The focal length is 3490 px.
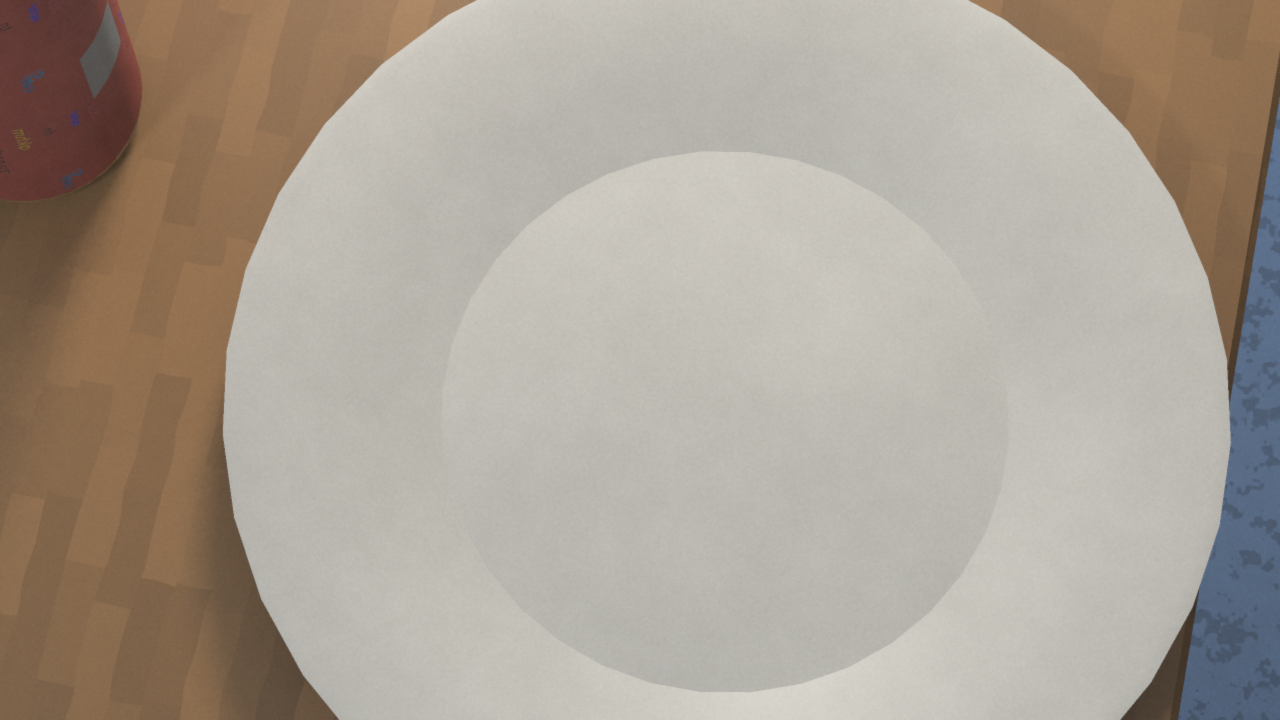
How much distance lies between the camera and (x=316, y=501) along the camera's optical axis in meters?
0.78

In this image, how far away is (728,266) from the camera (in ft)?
2.65

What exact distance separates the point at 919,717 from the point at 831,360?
3.42 inches

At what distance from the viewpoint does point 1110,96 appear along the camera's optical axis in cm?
82.6

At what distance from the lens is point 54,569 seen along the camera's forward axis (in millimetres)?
788

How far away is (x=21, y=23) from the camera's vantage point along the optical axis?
2.379ft

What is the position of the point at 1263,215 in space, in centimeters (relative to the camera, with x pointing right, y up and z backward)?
(31.2, 7.2, -174.4)

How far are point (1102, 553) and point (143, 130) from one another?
0.802ft

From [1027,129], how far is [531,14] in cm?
11.8

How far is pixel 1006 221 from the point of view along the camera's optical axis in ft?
2.64

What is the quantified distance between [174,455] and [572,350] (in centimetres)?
9.4

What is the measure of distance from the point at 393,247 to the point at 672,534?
0.303 feet

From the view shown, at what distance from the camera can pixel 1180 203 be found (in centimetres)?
81.7

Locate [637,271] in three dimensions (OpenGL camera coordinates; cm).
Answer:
(-0.1, 2.0, -80.7)

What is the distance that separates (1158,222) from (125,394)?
0.787 ft

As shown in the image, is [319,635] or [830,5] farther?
[830,5]

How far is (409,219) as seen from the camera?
803 mm

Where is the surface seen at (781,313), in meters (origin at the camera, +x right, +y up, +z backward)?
(0.033, 0.011, -0.804)

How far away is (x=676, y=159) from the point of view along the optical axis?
816 millimetres
